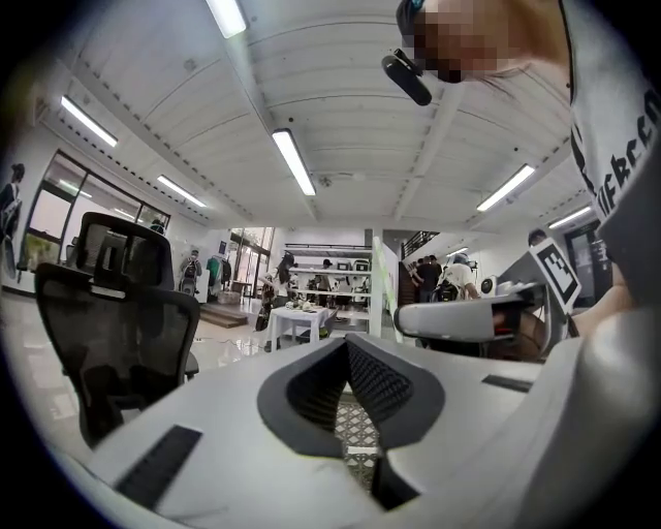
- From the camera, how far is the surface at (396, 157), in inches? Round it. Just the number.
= 68
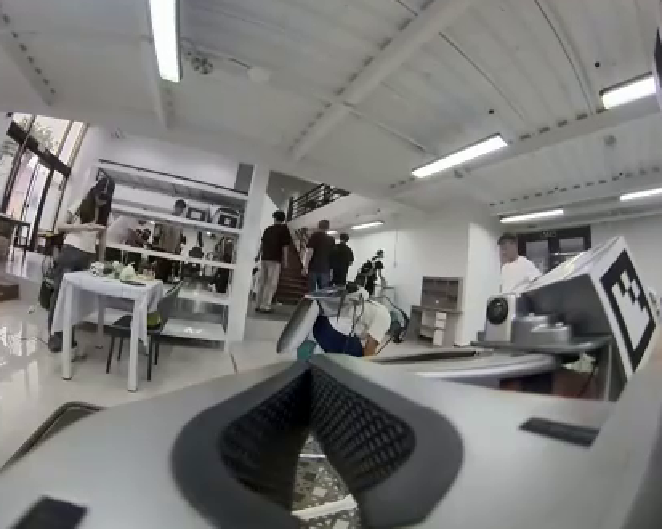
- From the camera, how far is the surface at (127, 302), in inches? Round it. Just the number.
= 81
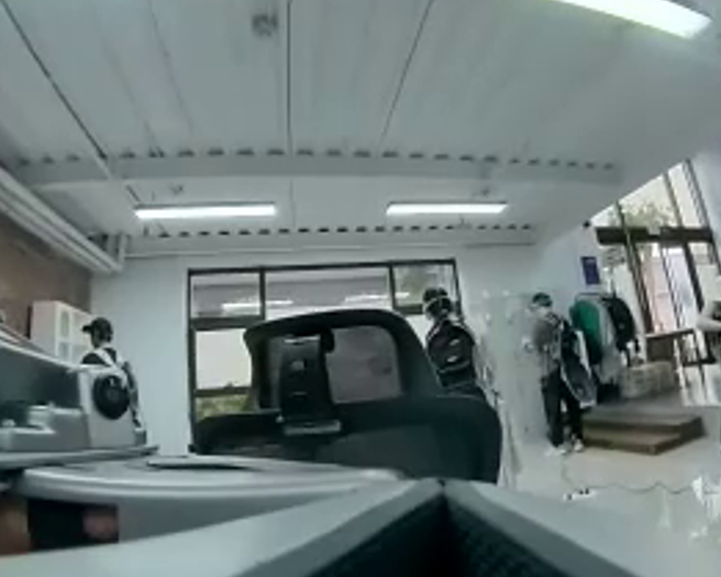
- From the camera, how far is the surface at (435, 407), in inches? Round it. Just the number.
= 22
